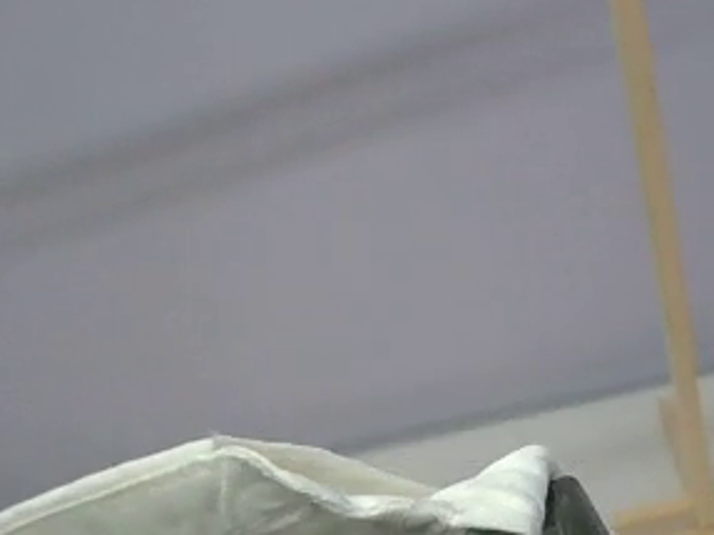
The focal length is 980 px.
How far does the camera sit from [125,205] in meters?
0.802

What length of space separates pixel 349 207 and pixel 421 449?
0.223 meters

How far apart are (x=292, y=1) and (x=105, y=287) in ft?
0.931

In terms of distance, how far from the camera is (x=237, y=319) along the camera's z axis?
847 mm

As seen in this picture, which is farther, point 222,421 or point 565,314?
point 222,421

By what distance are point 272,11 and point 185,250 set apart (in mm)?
205

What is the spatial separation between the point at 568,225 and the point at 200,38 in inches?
11.90

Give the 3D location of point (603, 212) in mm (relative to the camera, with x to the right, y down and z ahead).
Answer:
(195, -45, 771)

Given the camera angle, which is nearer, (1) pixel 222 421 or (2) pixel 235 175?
(2) pixel 235 175

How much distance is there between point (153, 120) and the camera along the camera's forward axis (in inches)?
30.15

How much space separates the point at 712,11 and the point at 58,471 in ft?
2.273

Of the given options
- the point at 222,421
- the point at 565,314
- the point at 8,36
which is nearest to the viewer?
the point at 8,36

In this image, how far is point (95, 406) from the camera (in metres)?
0.904

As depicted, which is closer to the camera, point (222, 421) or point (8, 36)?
point (8, 36)

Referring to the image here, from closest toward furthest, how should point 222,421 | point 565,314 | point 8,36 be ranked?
point 8,36 → point 565,314 → point 222,421

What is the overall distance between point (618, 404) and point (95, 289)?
44.0 centimetres

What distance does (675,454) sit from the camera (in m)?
0.739

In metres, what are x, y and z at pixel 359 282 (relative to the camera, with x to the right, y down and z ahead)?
(0.003, 0.013, 0.821)

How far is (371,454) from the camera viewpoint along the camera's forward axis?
87.1 cm

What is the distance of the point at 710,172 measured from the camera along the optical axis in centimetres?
74.5

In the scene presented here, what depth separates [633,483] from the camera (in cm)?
72.9

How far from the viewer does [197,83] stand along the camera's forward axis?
74.8cm

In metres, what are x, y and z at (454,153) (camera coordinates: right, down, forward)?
(0.075, -0.086, 0.758)
